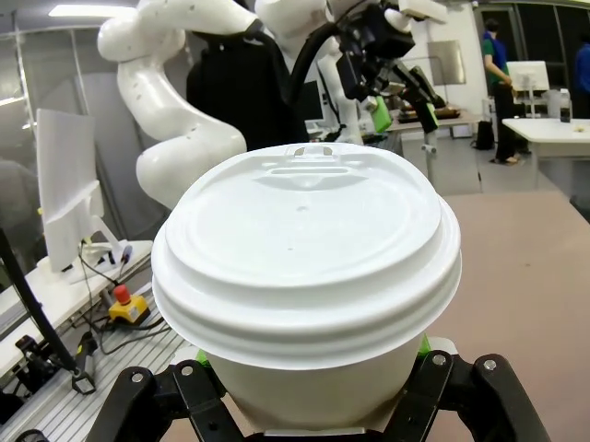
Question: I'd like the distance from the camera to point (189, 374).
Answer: 3.8 inches

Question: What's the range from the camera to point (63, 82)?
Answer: 96.1 inches

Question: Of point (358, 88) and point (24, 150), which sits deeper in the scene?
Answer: point (24, 150)

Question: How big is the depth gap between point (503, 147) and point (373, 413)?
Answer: 136.7 inches

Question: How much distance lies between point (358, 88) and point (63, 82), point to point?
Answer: 131.1 inches

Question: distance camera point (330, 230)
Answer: 3.1 inches

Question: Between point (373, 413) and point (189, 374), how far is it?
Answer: 2.3 inches

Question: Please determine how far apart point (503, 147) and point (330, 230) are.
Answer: 175.6 inches

